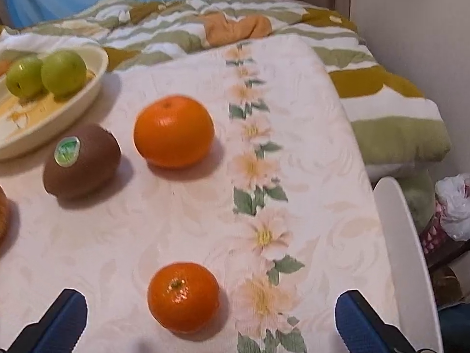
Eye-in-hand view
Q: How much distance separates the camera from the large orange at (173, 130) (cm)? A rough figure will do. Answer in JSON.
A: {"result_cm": 19}
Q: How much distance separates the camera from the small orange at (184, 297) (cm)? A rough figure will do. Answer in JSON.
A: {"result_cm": 14}
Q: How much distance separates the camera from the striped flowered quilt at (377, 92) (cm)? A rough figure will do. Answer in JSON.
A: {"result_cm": 41}
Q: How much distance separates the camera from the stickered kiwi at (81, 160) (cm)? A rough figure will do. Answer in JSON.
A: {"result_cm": 19}
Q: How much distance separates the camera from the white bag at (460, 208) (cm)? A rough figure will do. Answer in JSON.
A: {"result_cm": 47}
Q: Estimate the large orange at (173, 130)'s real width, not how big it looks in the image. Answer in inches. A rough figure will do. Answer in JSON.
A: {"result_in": 2}
